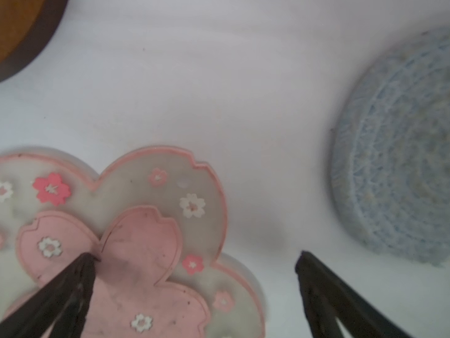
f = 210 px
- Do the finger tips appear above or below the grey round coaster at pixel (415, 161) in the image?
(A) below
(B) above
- A
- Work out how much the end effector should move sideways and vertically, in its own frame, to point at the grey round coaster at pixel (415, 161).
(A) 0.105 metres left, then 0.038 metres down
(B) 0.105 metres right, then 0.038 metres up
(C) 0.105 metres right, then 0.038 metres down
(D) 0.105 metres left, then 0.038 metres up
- B
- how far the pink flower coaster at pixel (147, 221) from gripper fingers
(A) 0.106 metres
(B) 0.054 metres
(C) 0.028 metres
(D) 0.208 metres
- C
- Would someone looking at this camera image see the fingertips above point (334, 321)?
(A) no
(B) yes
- B
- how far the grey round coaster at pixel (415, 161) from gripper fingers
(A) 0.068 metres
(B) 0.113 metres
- B
